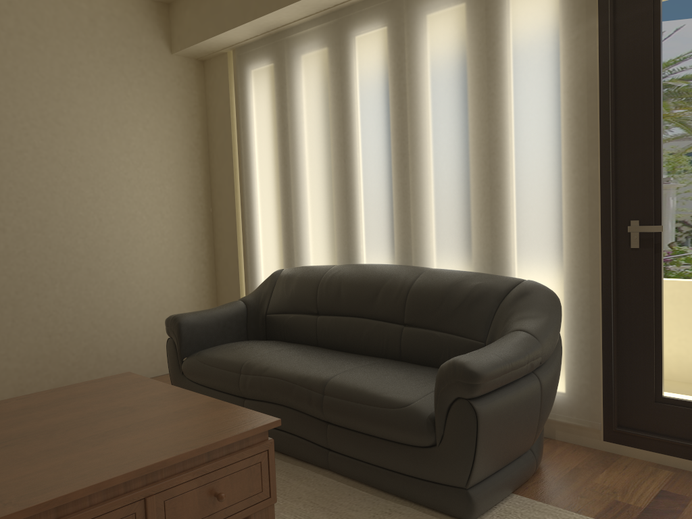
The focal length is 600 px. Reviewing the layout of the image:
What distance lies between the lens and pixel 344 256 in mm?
4105

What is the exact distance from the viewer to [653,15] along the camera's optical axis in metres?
2.72

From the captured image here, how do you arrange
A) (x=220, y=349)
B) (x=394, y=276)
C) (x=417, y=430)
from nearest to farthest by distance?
(x=417, y=430), (x=394, y=276), (x=220, y=349)

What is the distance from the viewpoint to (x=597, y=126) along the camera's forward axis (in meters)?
2.89

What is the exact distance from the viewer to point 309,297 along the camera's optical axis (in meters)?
3.75

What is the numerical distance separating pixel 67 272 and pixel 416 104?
2.74 meters

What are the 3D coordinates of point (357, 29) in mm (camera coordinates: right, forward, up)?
(72, 3869, 1486)

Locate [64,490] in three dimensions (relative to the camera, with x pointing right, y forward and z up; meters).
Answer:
(-0.79, 1.68, -0.65)

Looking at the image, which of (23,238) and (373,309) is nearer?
(373,309)

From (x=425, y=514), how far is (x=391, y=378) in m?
0.60

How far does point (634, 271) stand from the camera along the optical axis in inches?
112

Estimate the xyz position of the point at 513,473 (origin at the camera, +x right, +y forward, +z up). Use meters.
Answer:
(0.71, 2.54, -0.91)

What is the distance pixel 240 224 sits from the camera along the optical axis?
499 cm

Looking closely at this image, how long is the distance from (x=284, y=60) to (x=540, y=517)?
3.40 m

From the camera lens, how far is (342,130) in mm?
4024

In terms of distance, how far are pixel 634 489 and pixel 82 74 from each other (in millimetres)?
4325

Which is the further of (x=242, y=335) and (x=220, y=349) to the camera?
(x=242, y=335)

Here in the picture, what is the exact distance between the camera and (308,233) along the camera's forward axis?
14.2ft

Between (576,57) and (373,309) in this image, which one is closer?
(576,57)

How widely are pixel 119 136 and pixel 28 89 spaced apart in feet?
2.28

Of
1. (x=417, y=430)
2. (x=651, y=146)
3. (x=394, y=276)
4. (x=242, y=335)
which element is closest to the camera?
(x=417, y=430)

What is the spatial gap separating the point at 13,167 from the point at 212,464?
3012mm

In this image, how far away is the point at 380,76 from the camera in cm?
377
